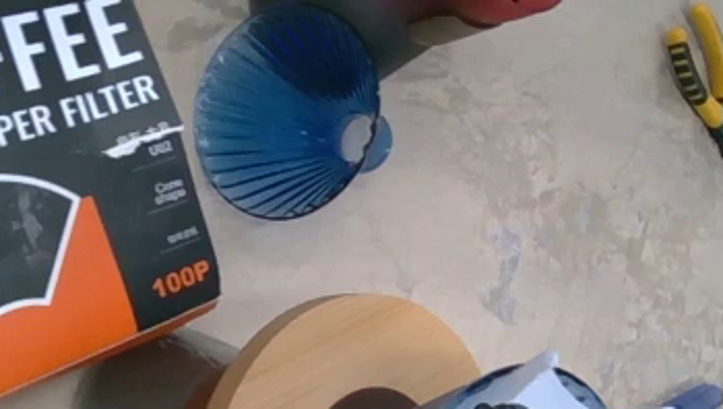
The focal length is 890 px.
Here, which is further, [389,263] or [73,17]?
[389,263]

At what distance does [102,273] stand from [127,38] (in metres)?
0.089

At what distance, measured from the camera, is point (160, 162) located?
332mm

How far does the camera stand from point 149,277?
0.326m

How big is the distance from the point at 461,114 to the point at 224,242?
18.1cm

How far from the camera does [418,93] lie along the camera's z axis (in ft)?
1.662

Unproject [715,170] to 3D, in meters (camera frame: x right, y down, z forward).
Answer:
(0.265, -0.024, 0.705)

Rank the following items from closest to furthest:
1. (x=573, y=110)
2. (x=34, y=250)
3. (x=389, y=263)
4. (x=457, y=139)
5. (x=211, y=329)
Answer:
(x=34, y=250) → (x=211, y=329) → (x=389, y=263) → (x=457, y=139) → (x=573, y=110)

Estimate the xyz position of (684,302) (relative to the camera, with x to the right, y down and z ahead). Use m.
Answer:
(0.231, 0.072, 0.663)

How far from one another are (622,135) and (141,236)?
0.404m

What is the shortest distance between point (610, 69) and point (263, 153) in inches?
12.10

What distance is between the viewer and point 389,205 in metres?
0.485

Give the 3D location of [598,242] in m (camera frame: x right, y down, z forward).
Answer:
(0.153, 0.026, 0.603)

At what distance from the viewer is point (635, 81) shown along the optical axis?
0.646 m

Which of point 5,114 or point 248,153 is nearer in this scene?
point 5,114

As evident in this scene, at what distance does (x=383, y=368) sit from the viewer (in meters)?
0.281

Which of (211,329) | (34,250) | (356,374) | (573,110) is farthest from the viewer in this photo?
(573,110)

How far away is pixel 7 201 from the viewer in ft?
0.963

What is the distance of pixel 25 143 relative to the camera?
0.301 metres

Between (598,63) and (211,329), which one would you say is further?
(598,63)

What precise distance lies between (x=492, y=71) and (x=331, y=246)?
6.53 inches

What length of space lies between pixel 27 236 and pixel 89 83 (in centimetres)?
6.1

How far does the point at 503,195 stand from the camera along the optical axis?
1.788 feet
